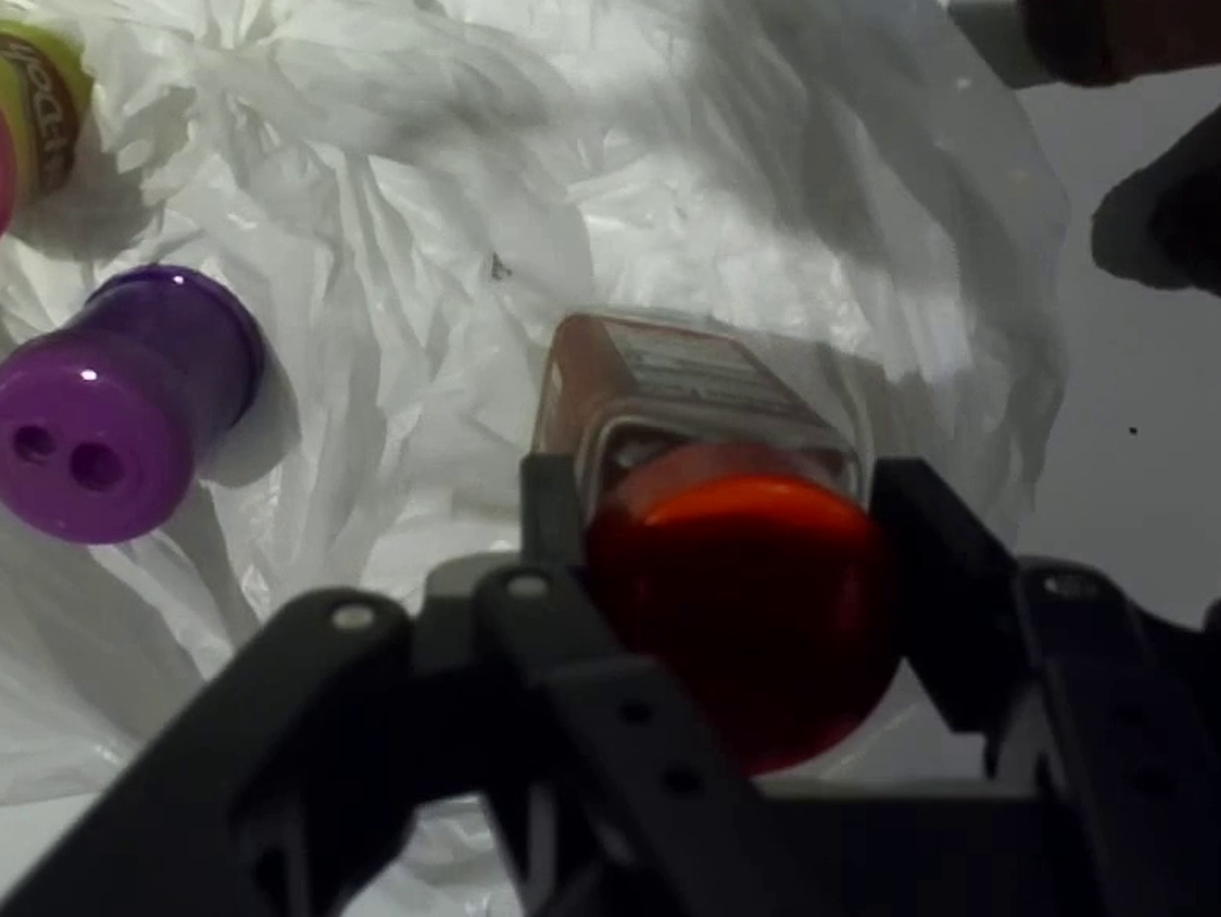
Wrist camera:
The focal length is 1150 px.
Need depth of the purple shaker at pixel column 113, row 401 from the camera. 22.3 cm
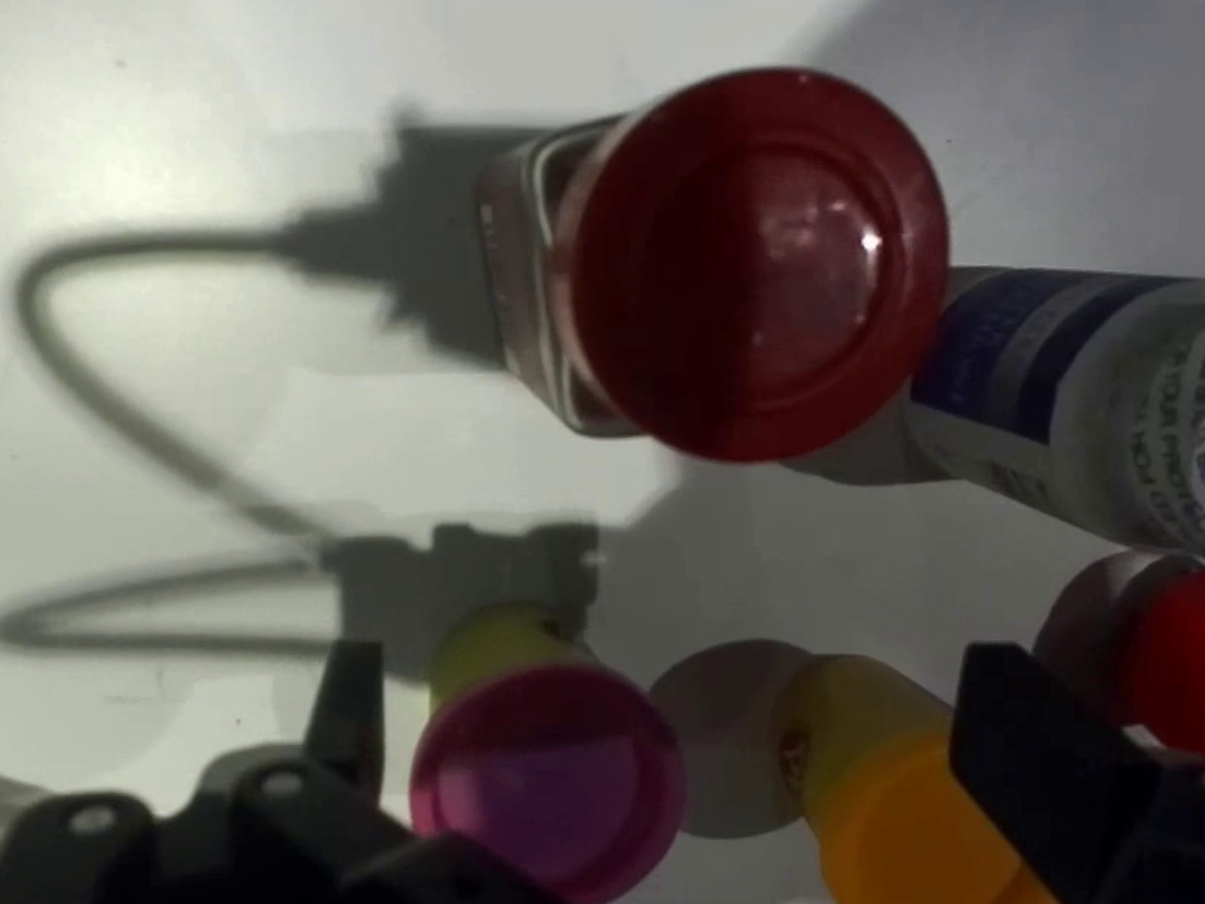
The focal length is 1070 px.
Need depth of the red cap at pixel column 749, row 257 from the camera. 11.8 cm
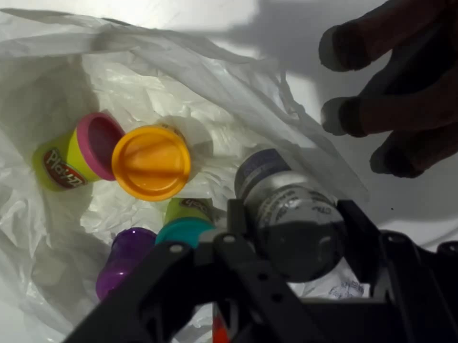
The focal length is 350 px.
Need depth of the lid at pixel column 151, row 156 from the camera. 22.7 cm
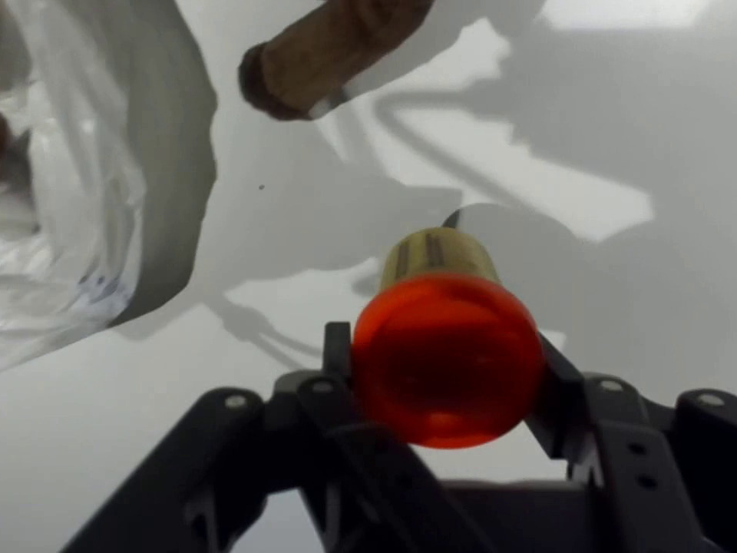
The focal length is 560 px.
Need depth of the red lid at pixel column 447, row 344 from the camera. 13.8 cm
